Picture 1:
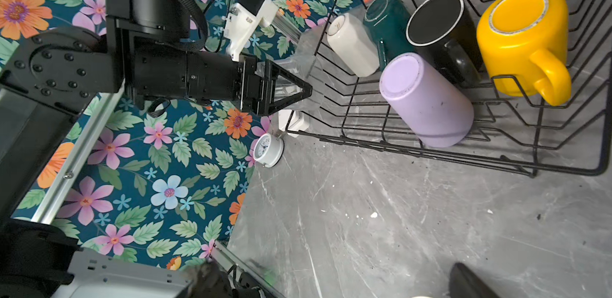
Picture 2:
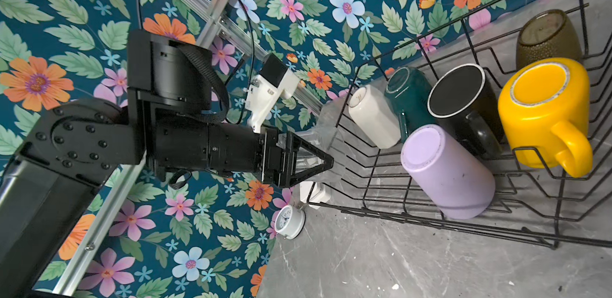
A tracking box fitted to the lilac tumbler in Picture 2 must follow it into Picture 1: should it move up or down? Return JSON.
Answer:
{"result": "up"}
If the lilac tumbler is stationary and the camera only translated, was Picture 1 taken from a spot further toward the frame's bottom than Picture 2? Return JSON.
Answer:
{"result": "yes"}
